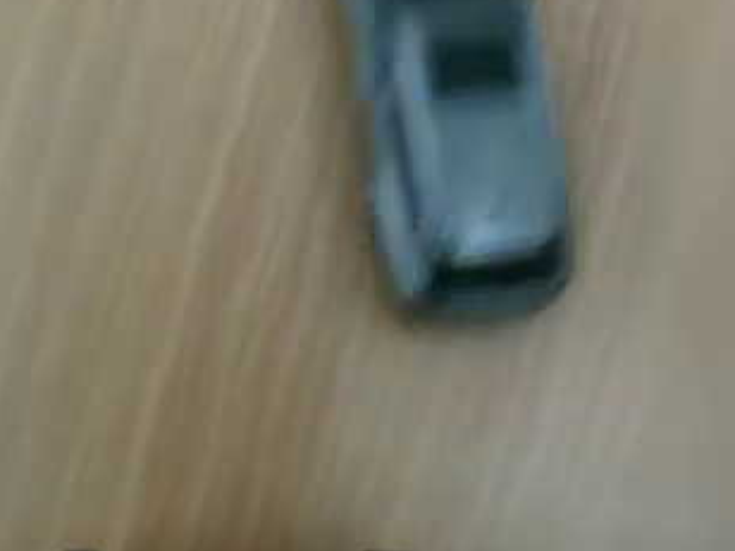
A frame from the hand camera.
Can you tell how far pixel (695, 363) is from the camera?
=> 146 mm
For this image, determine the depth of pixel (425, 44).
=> 128 mm
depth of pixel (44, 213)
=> 135 mm
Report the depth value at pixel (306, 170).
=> 142 mm
